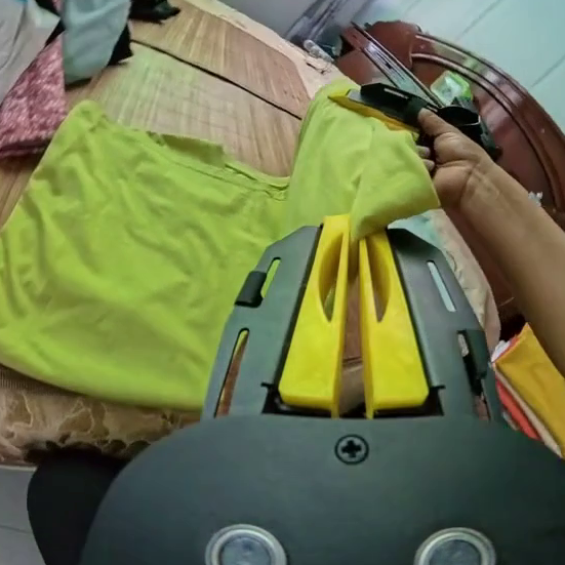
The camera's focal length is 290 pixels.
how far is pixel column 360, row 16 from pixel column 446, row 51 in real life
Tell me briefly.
About 1325 mm.
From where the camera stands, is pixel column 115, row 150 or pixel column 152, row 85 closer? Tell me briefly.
Pixel column 115, row 150, it seems.
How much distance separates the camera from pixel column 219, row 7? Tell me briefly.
Roughly 1177 mm.
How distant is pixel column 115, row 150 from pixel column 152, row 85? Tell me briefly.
They're about 312 mm apart.
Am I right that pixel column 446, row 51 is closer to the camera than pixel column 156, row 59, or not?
nope
